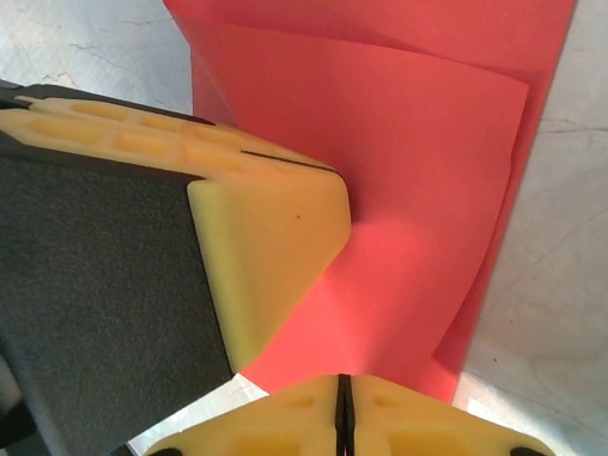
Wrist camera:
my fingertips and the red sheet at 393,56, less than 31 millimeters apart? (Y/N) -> N
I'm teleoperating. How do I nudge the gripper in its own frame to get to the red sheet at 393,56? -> 9 millimeters right; 61 millimeters up; 23 millimeters forward
